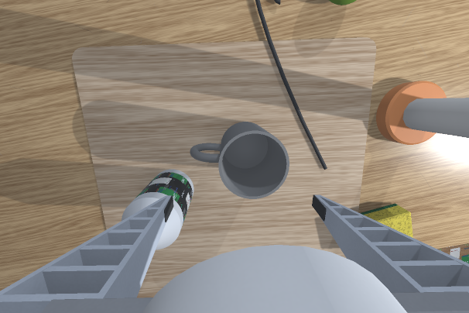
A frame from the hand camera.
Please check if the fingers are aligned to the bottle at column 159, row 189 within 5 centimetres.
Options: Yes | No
No
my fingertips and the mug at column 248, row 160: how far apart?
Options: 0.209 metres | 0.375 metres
0.209 metres
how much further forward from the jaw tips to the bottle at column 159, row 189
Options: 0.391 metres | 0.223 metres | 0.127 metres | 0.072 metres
0.127 metres
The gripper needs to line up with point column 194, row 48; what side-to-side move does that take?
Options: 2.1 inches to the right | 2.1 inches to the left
2.1 inches to the left
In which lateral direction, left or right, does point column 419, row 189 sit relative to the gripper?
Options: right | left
right
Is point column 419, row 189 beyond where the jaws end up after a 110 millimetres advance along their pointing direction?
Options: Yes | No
Yes
